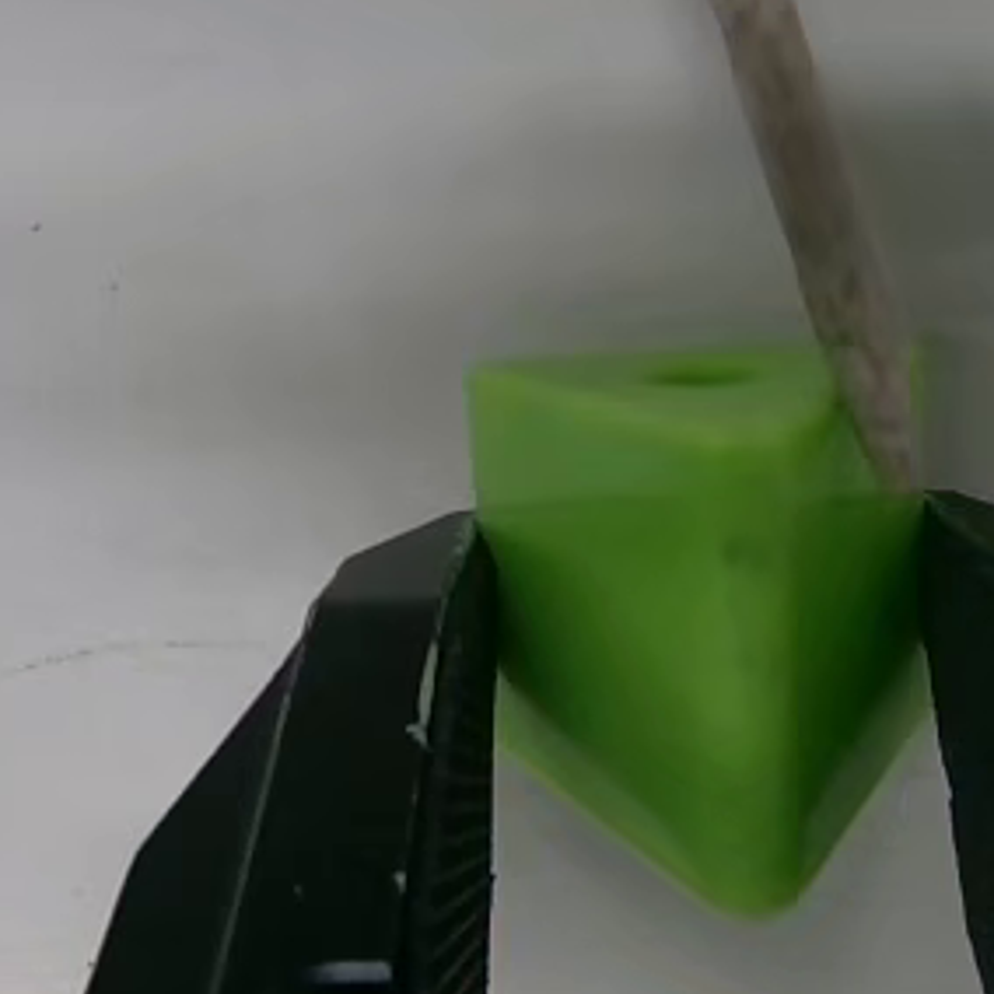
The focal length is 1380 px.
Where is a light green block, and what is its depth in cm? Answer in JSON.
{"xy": [694, 530], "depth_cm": 7.9}
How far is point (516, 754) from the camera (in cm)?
9.7
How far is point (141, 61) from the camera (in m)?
0.098
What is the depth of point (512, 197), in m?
0.097
